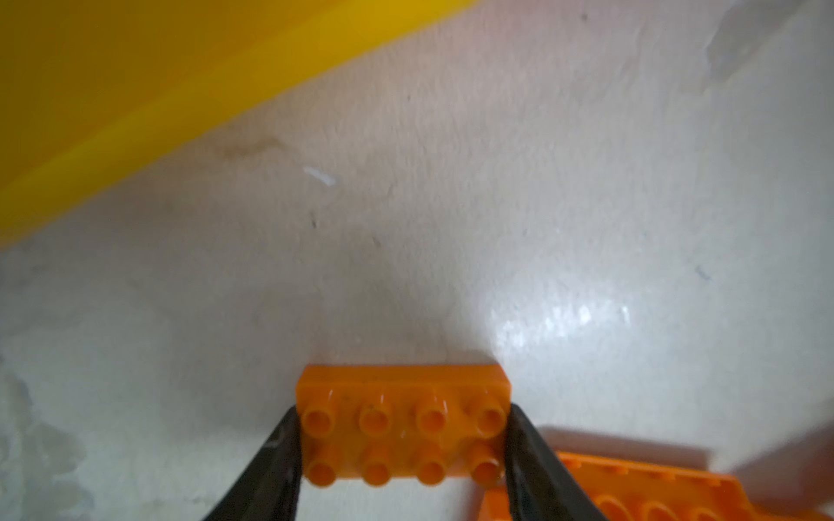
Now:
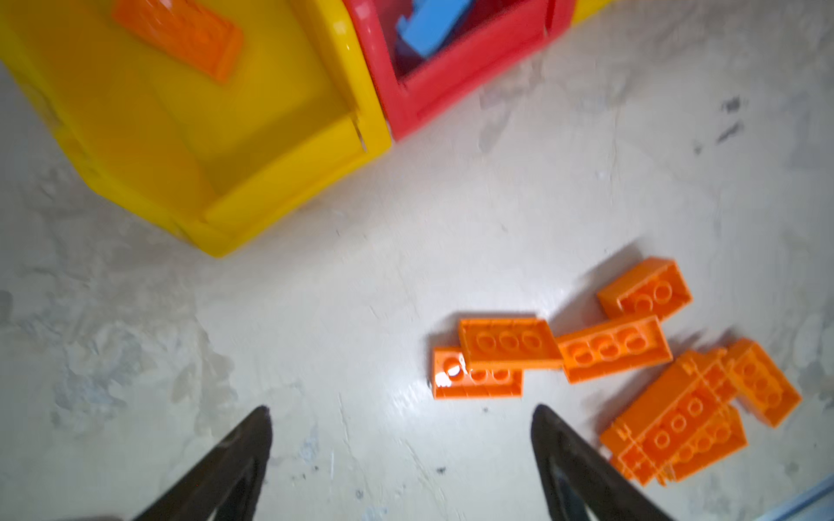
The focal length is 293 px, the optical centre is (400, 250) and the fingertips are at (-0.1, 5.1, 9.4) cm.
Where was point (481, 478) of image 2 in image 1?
out of view
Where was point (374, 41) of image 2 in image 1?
out of view
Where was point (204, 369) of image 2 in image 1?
[27, 449]
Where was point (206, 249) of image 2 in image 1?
out of view
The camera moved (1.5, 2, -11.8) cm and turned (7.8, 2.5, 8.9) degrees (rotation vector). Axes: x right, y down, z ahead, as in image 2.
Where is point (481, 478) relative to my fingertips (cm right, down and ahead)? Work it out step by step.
Same point in image 1: out of view, so can't triangulate
Depth: about 22.6 cm
Right of the camera: about 6.2 cm
Down from the camera: about 16.5 cm
Offset = (right, down, depth) - fingertips = (6.2, 16.5, 22.6) - (-0.1, 5.1, 9.4) = (6.3, 11.4, 13.2) cm
Between the fingers? no
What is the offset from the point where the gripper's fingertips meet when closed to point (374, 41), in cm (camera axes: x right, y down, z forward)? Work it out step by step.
Same point in image 1: out of view, so can't triangulate
Depth: about 12.5 cm
Right of the camera: about -1.1 cm
Down from the camera: about -8.4 cm
Offset = (right, down, depth) - fingertips = (-1.1, -8.4, 12.5) - (-0.1, 5.1, 9.4) = (-1.0, -13.5, 3.1) cm
Between the fingers? no
